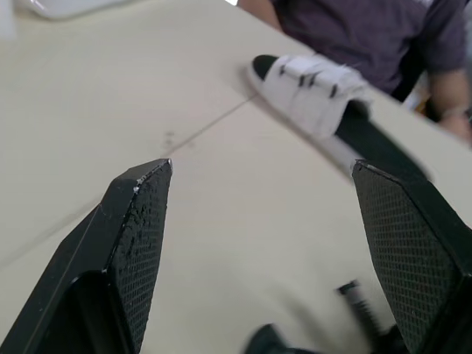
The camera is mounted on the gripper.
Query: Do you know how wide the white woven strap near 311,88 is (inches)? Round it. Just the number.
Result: 4
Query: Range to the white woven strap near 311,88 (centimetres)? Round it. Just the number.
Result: 38
